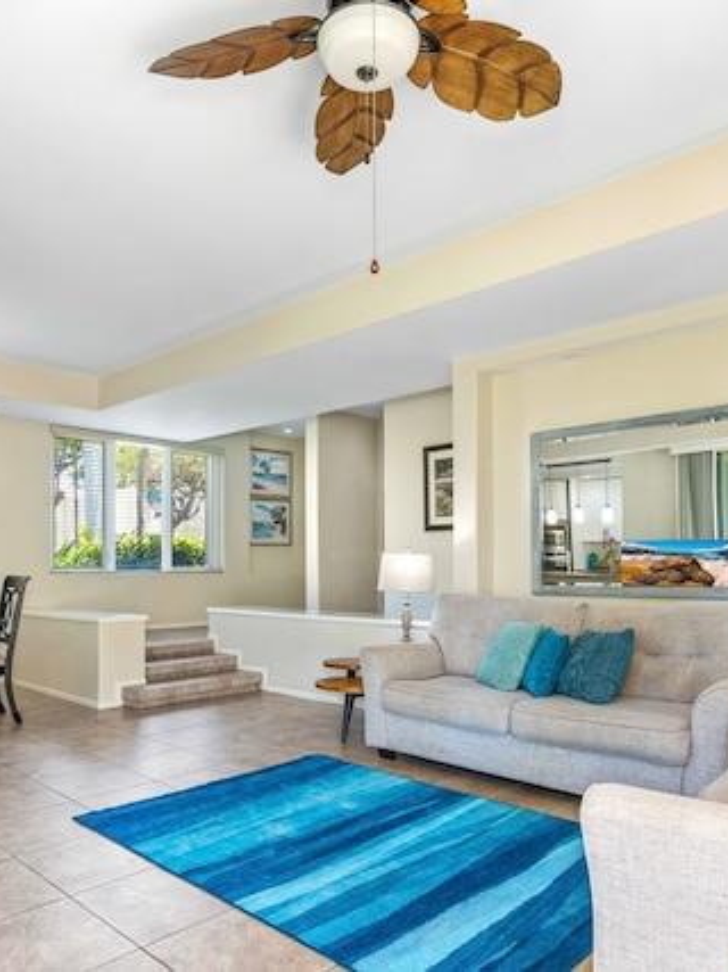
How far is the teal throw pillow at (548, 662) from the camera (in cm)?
382.2
